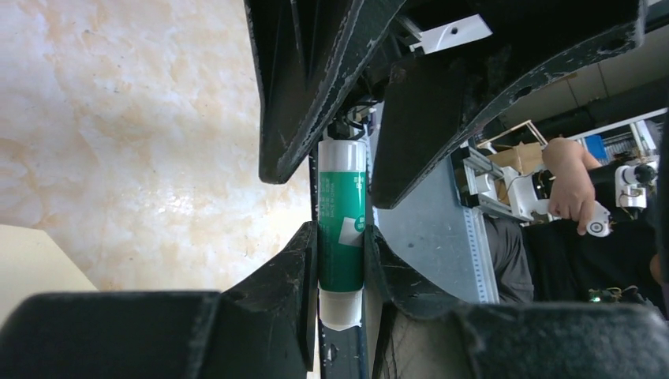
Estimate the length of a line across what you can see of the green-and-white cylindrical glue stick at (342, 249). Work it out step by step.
Actual span ~ 7.5 cm
Edge pixels: (342, 140), (342, 329)
Apparent span = 329 - 140 = 189 px
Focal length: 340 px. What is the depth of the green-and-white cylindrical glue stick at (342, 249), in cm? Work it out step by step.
Depth = focal length * actual span / apparent span = 340 * 7.5 / 189 = 13.5 cm
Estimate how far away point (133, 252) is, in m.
0.263
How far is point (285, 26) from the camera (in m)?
0.120
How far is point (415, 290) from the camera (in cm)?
7.7
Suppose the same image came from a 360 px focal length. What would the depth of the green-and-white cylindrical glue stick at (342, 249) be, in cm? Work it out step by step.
Depth = focal length * actual span / apparent span = 360 * 7.5 / 189 = 14.3 cm
